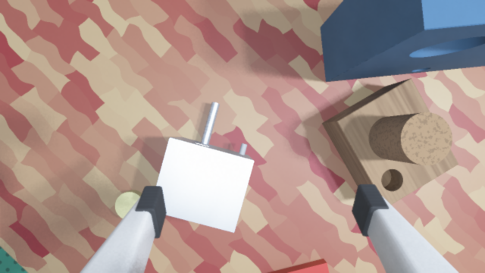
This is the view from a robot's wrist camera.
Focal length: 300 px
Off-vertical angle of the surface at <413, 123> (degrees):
89°
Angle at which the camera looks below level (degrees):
87°
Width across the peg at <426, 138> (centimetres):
4.1 cm
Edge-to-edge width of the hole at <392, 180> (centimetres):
2.1 cm
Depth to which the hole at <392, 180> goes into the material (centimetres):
2.1 cm
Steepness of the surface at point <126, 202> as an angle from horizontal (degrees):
0°
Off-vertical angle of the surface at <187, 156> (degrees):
90°
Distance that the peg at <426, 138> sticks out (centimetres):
5.3 cm
